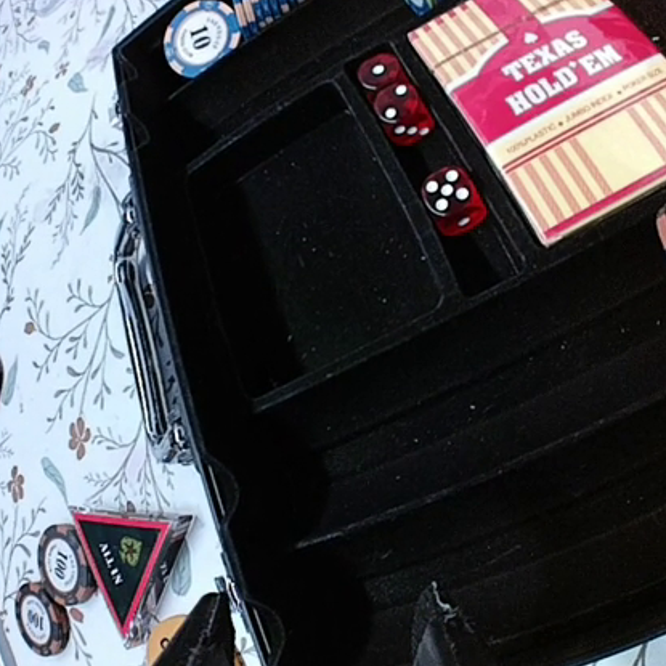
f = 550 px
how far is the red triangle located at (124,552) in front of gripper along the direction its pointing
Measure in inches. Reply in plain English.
Approximately 3.2 inches.
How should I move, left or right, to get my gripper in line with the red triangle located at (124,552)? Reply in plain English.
I'd say left.
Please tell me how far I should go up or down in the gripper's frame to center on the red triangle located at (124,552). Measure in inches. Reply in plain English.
It's 3.1 inches down in the gripper's frame.
